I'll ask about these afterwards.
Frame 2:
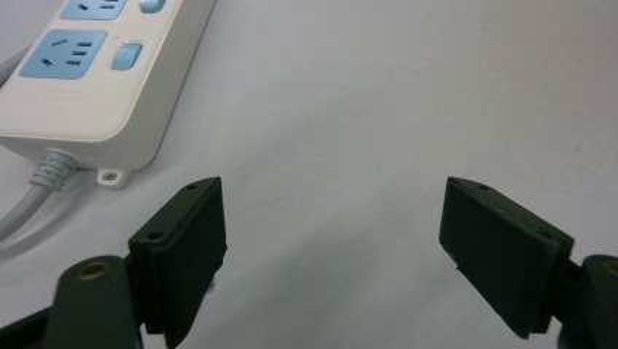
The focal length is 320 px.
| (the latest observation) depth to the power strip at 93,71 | 15.1 centimeters |
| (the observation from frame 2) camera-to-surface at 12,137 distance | 13.7 centimeters |
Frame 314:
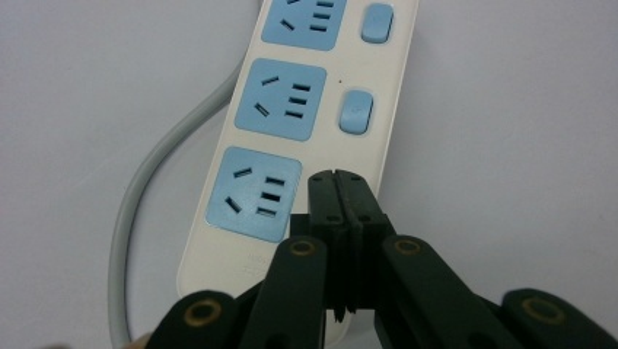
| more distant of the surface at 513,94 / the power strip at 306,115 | The surface at 513,94 |
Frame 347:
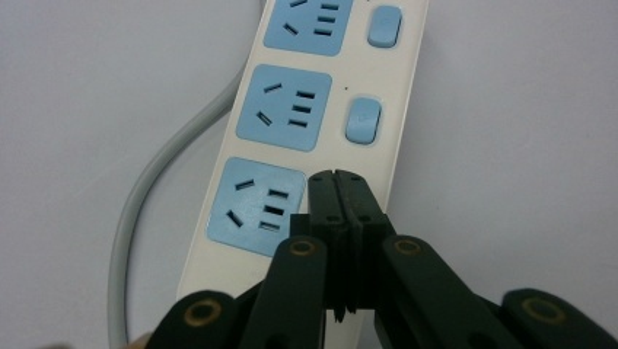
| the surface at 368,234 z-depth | 7.5 centimeters |
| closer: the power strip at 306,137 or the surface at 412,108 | The power strip at 306,137 |
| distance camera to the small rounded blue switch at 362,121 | 12.2 centimeters |
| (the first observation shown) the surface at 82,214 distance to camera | 15.0 centimeters |
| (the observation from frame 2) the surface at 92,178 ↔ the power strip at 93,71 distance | 5.2 centimeters |
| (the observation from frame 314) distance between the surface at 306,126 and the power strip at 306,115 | 0.5 centimeters |
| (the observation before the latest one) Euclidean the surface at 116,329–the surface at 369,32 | 18.1 centimeters |
